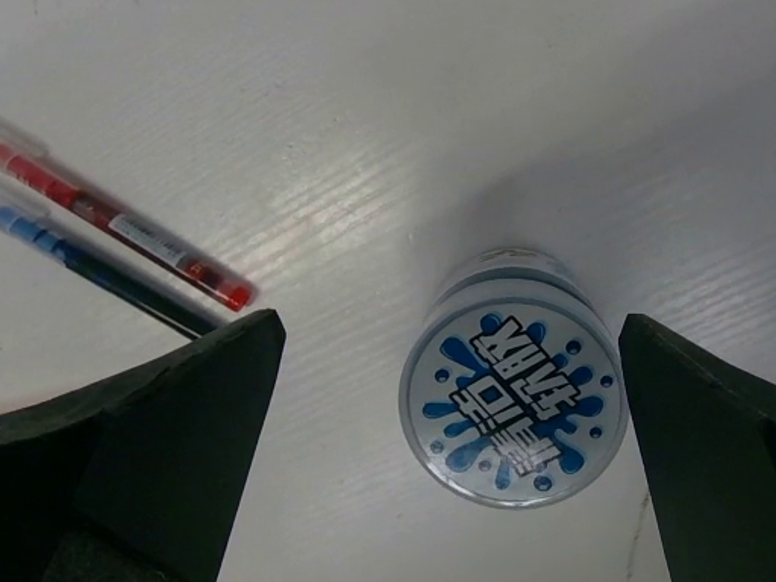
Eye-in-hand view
the blue pen at <21, 219> ahead of fingertips along the approach axis: 7.6 centimetres
the blue pen at <21, 219> side relative to gripper (left/right): Left
